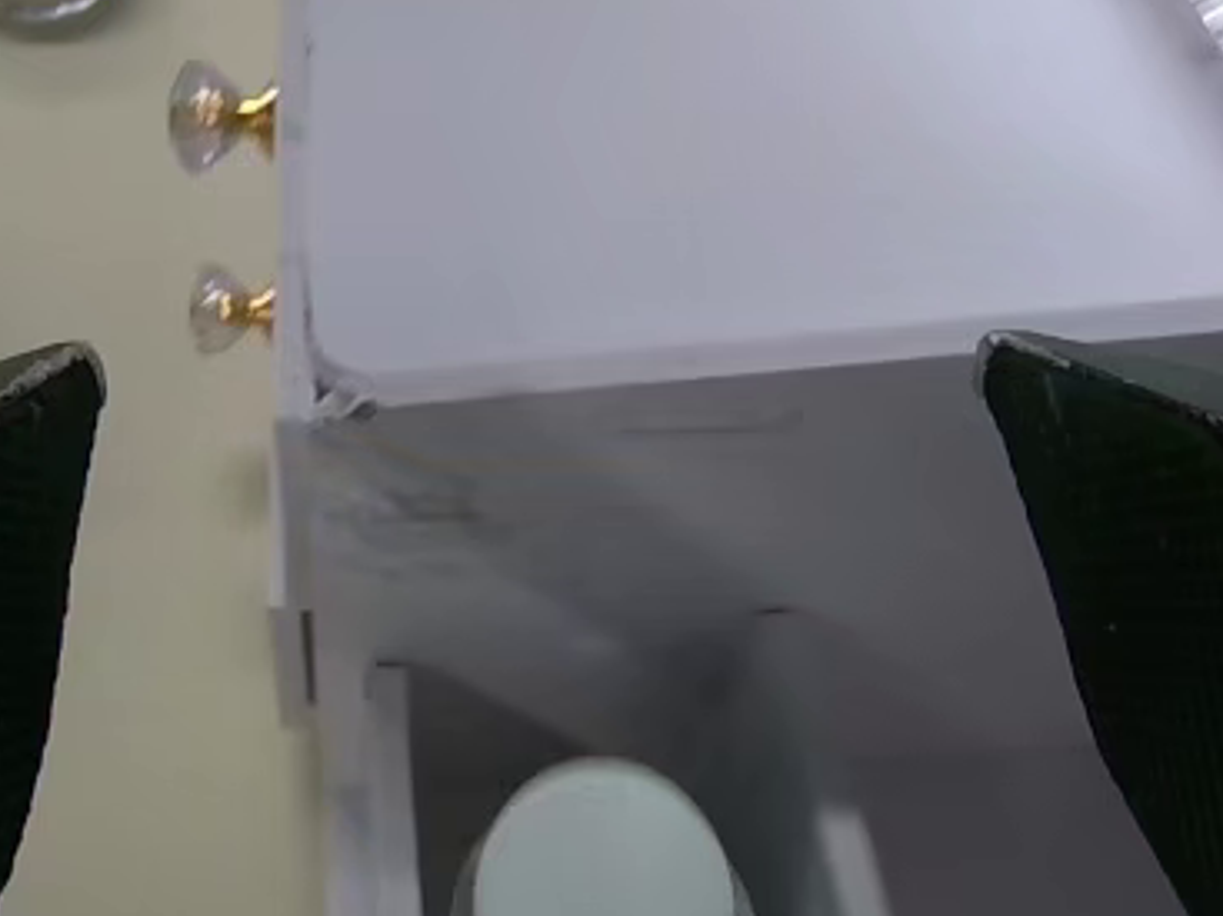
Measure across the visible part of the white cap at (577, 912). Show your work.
Real size ≈ 2.7 cm
Opposite edges: (474, 912), (734, 912)
Size in the image = 734 − 474 = 260 px
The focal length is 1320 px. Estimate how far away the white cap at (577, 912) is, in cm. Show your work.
Distance from the camera = focal length × real size / size in the image = 1320 × 2.7 / 260 = 13.7 cm
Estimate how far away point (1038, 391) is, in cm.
9.6
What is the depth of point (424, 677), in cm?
17.3
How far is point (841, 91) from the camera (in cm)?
15.1
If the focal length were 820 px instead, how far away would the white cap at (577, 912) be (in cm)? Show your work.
Distance from the camera = focal length × real size / size in the image = 820 × 2.7 / 260 = 8.5 cm
